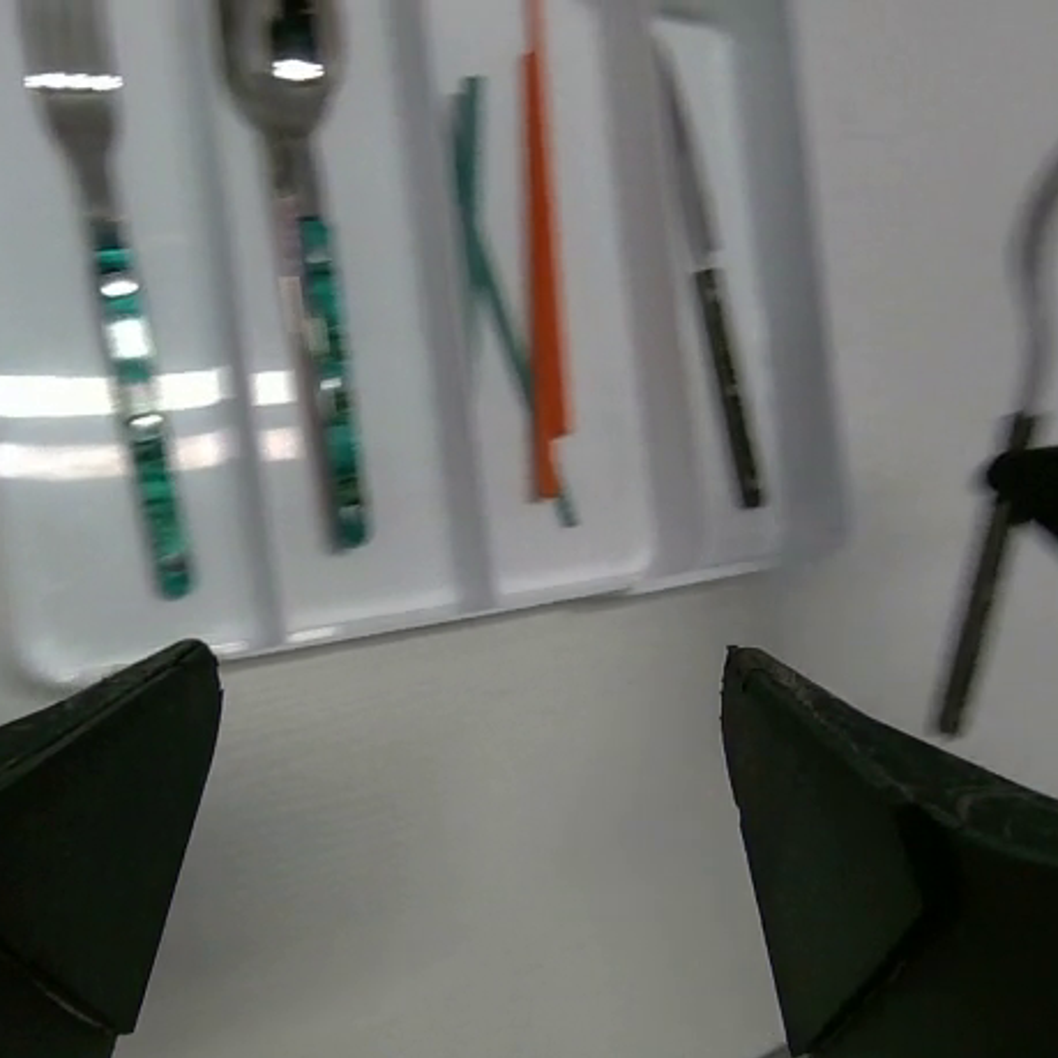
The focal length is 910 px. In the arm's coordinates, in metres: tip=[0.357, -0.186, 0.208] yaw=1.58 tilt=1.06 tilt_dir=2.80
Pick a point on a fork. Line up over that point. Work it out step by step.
Fork: pixel (72, 79)
Going straight down, the gripper lands at: (194, 645)
Offset right in the image ~ -0.048 m
Offset up in the image ~ 0.185 m
Image right, in the arm's axes = (cos(yaw), sin(yaw)) = (cos(1.58), sin(1.58)) = (-0.009, 1.000)
Image up, in the arm's axes = (-sin(yaw), cos(yaw)) = (-1.000, -0.009)
Move = offset right * image right + offset up * image up = -0.048 * (-0.009, 1.000) + 0.185 * (-1.000, -0.009) = (-0.185, -0.050) m
New position = tip + move = (0.357, -0.186) + (-0.185, -0.050) = (0.172, -0.236) m
Length of the move = sqrt((-0.185)**2 + (-0.050)**2) = 0.192 m
Lined up before the move (within 0.02 m)? 0.192 >= 0.02, so no
